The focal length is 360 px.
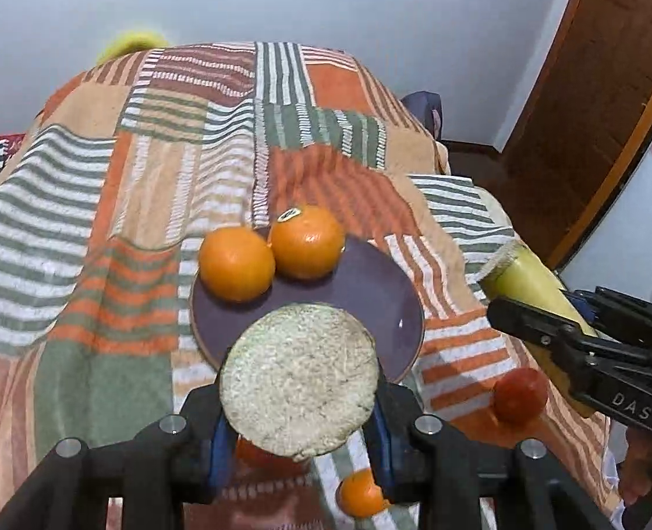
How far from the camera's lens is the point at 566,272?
1.242 meters

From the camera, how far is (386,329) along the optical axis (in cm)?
29.7

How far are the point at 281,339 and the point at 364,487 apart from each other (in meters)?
0.148

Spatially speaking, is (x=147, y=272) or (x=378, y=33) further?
(x=378, y=33)

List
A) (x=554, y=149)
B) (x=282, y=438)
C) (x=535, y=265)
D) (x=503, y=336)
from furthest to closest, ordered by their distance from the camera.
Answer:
(x=554, y=149) > (x=503, y=336) > (x=535, y=265) > (x=282, y=438)

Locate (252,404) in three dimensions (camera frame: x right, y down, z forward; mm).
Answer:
(-17, 34, 81)

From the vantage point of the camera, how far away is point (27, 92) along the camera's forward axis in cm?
87.2

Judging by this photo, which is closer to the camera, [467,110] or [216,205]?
[216,205]

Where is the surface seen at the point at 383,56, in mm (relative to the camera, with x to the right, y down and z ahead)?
(276, -942, 1418)

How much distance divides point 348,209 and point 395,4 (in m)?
1.361

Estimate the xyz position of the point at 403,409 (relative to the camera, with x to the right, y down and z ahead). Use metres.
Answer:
(0.020, 0.037, 0.085)

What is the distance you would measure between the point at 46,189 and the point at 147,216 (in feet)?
0.413

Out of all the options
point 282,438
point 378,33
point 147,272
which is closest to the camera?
point 282,438

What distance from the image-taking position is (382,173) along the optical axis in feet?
1.586

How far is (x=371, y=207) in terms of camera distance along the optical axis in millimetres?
415

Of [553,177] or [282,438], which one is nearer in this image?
[282,438]

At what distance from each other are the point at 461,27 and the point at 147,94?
163.3cm

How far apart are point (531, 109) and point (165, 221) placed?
2.266m

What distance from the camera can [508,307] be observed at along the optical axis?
0.169m

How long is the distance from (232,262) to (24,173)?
262mm

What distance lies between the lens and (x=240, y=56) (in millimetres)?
578

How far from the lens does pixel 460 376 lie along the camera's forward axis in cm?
28.4

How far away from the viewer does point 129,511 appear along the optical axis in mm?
47
